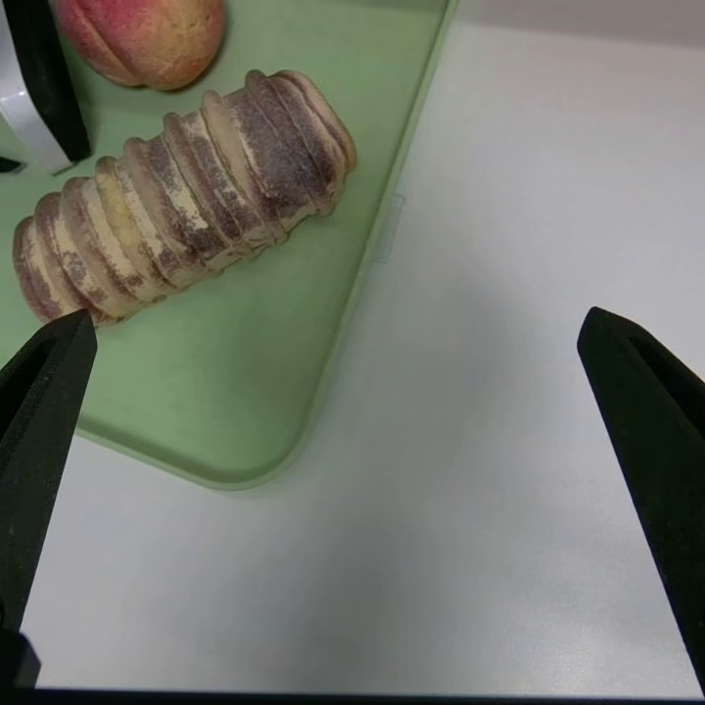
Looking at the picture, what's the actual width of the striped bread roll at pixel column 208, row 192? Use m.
About 0.063 meters.

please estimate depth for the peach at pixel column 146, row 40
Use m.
It's about 0.262 meters away.

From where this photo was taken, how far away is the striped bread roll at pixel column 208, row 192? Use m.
The striped bread roll at pixel column 208, row 192 sits about 0.246 meters away.

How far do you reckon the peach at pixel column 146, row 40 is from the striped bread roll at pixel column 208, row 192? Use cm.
Best guess: 7.5 centimeters.

